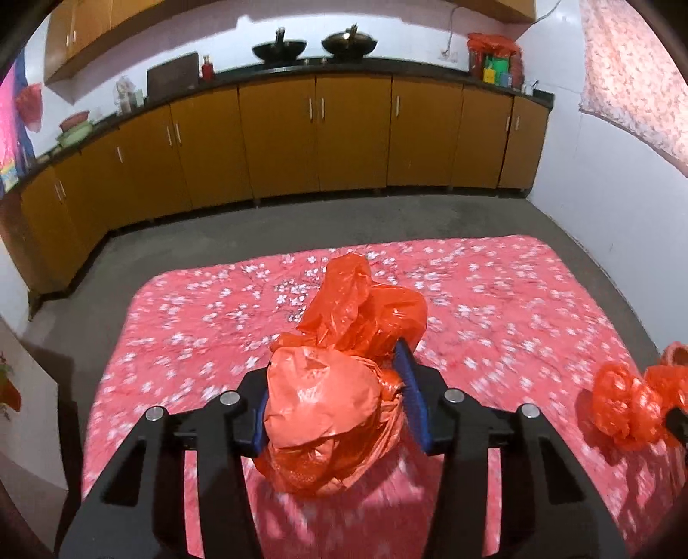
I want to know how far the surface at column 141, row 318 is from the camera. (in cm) about 21.7 centimetres
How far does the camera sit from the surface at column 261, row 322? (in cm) about 21.8 centimetres
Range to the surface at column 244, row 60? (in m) about 1.198 metres
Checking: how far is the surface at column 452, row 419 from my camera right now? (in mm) about 66 millimetres
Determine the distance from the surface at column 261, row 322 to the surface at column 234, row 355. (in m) about 0.038 metres
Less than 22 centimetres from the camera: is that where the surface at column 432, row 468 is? yes
